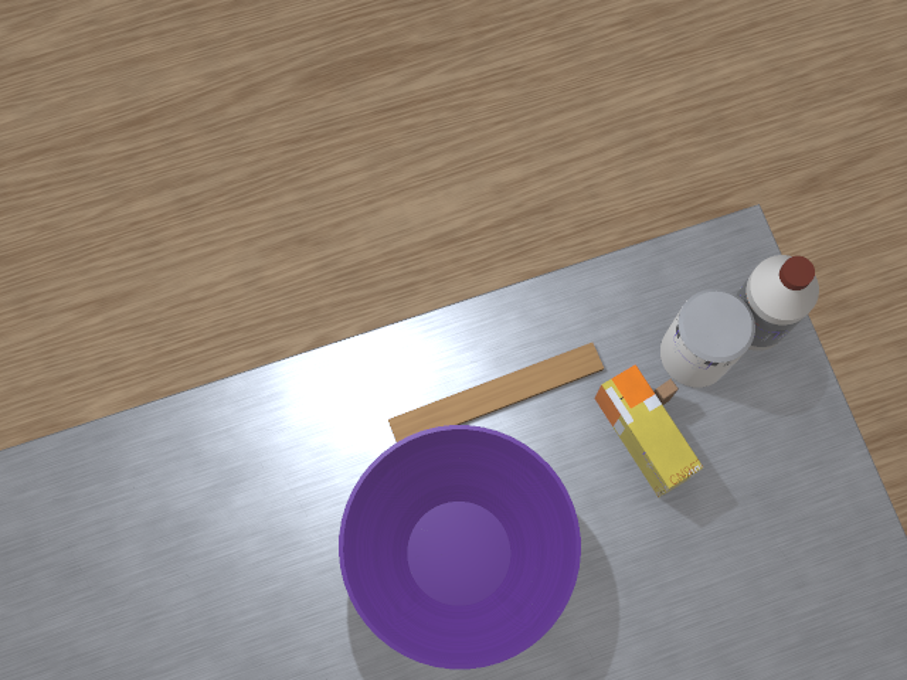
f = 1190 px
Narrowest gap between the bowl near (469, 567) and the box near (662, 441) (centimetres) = 9.3
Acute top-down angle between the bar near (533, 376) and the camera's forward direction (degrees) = 68
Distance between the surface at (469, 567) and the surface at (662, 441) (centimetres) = 22.8
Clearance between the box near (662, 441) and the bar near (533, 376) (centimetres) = 2.0
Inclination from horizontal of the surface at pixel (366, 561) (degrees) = 56
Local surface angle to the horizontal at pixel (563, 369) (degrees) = 0
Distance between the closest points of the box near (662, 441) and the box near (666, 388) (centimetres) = 0.6
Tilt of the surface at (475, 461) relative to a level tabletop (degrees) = 56
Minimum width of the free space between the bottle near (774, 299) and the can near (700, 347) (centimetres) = 0.6
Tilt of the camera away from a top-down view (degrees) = 16
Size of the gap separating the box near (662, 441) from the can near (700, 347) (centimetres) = 3.9
